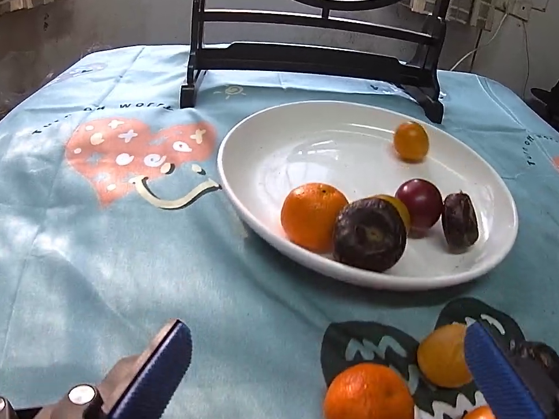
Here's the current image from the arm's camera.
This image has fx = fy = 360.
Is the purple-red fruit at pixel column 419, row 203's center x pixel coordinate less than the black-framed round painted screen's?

No

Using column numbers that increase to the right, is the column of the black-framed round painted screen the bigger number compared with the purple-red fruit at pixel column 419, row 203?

No

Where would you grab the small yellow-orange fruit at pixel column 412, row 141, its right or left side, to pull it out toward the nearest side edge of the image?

Right

